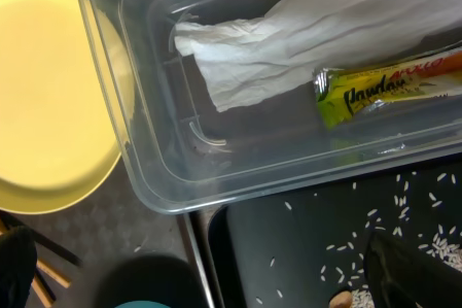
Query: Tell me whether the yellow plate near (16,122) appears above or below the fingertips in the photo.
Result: Above
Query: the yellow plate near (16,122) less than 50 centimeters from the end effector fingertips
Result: Yep
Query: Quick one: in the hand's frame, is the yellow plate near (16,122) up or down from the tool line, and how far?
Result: Down 3.5 centimeters
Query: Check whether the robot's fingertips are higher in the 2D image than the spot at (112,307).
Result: Yep
